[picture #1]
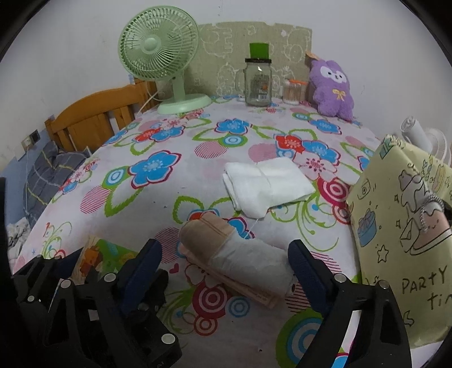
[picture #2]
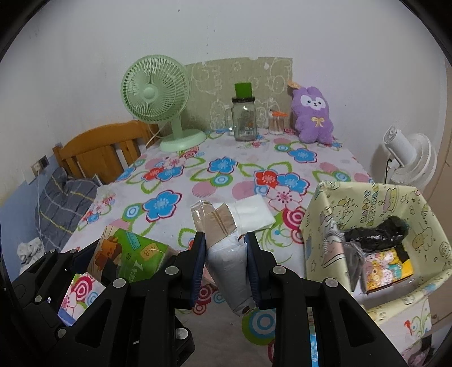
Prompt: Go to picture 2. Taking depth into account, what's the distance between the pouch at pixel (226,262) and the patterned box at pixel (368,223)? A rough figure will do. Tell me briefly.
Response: roughly 23 cm

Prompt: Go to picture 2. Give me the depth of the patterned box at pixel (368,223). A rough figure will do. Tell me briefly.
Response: About 19 cm.

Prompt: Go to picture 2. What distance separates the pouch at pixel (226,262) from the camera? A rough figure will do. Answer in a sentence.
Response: Its depth is about 11 cm.

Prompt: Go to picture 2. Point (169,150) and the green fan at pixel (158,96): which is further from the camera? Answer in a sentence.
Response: Point (169,150) sits farther back.

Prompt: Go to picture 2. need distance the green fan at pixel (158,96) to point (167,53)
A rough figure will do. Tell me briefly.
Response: About 29 cm apart.

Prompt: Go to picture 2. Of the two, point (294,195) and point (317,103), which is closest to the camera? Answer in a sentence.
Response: Point (294,195) is nearer.

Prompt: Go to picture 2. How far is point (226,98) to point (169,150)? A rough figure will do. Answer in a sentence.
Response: The distance is about 29 cm.

